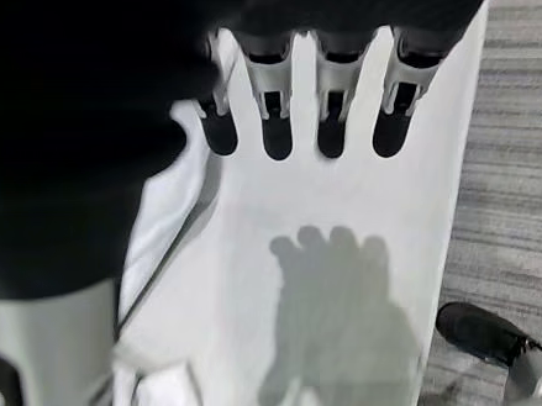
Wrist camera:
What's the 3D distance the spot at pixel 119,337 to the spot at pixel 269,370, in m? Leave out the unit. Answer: 0.105
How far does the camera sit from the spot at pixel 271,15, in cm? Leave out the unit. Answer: 7.4
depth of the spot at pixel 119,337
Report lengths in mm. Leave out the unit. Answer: 269
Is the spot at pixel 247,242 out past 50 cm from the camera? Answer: nope
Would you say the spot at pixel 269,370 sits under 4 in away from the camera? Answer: nope
